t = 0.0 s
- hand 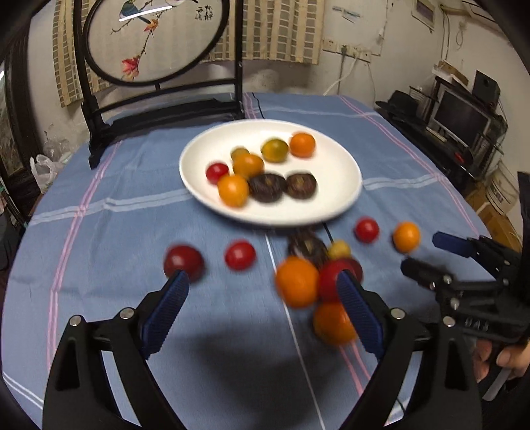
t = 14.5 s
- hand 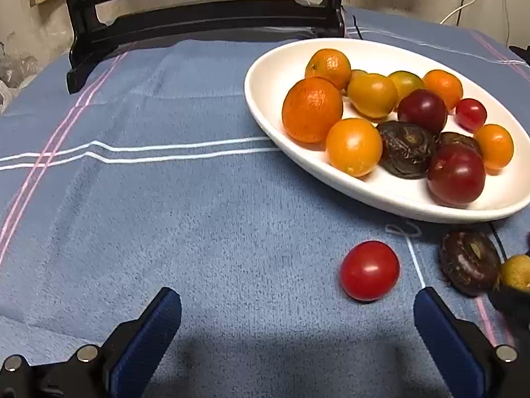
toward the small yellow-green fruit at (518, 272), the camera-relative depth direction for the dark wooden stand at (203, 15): closer
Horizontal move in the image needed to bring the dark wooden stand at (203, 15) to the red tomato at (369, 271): right.
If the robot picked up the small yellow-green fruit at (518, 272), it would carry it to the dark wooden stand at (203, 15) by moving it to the left in the frame.
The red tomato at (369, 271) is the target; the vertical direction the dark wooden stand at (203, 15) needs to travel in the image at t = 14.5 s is down.
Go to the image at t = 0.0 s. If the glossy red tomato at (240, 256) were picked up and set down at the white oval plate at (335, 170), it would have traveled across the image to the right.
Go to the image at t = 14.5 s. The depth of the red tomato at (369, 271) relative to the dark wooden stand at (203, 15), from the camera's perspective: closer.
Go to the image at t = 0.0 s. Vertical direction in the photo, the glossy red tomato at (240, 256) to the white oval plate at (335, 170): up.
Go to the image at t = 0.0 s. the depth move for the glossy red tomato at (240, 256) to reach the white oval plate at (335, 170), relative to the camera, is farther
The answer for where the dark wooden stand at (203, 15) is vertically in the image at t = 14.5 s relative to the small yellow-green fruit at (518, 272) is up.
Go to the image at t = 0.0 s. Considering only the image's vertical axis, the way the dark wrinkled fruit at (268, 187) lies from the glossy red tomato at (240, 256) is up.
